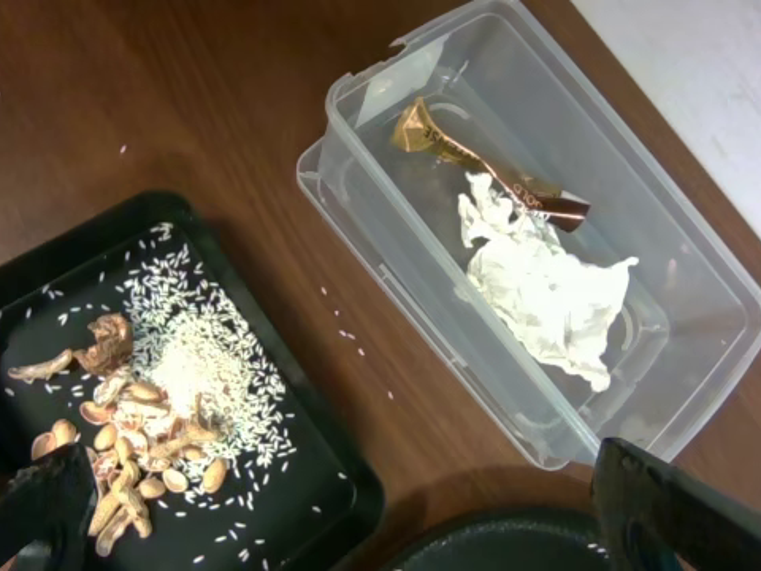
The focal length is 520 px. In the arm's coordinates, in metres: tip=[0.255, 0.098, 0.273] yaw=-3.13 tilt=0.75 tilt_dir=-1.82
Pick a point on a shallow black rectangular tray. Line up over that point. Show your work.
Shallow black rectangular tray: pixel (317, 513)
Where the gripper would land: (251, 438)
Error right in the picture ~ 0.048 m
Error up in the picture ~ -0.051 m
Picture right, in the arm's axes = (cos(yaw), sin(yaw)) = (cos(-3.13), sin(-3.13)) = (-1.000, -0.012)
Picture up, in the arm's axes = (-sin(yaw), cos(yaw)) = (0.012, -1.000)
Move = error right * picture right + error up * picture up = 0.048 * (-1.000, -0.012) + (-0.051) * (0.012, -1.000) = (-0.049, 0.050) m
Target = tip + move = (0.255, 0.098) + (-0.049, 0.050) = (0.206, 0.148) m
Distance to move = sqrt((-0.049)**2 + 0.050**2) = 0.070 m
Lined up before moving (within 0.02 m)? 0.070 >= 0.02, so no
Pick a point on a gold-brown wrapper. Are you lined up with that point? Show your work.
Gold-brown wrapper: pixel (419, 135)
Where the gripper would land: (251, 438)
Error right in the picture ~ 0.121 m
Error up in the picture ~ 0.239 m
Picture right, in the arm's axes = (cos(yaw), sin(yaw)) = (cos(-3.13), sin(-3.13)) = (-1.000, -0.012)
Picture up, in the arm's axes = (-sin(yaw), cos(yaw)) = (0.012, -1.000)
Move = error right * picture right + error up * picture up = 0.121 * (-1.000, -0.012) + 0.239 * (0.012, -1.000) = (-0.118, -0.240) m
Target = tip + move = (0.255, 0.098) + (-0.118, -0.240) = (0.137, -0.142) m
Distance to move = sqrt((-0.118)**2 + (-0.240)**2) = 0.267 m
Lined up (within 0.02 m)? 0.267 >= 0.02, so no
